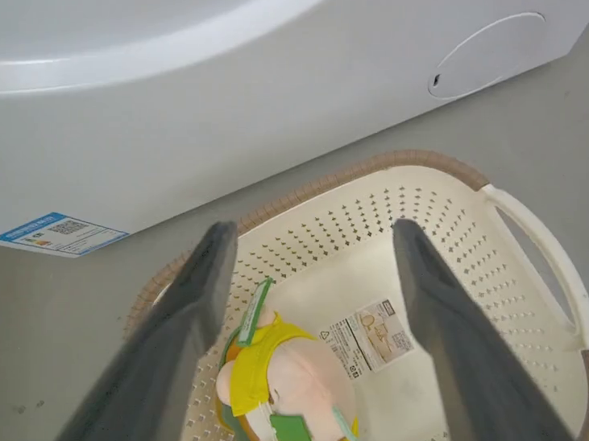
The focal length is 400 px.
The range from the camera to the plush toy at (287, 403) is 11.5 in.
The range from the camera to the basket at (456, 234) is 11.2 in.
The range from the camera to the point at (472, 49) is 13.2 in.
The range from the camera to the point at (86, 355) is 19.2 in.
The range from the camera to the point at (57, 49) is 9.4 in.
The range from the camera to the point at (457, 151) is 16.7 in.
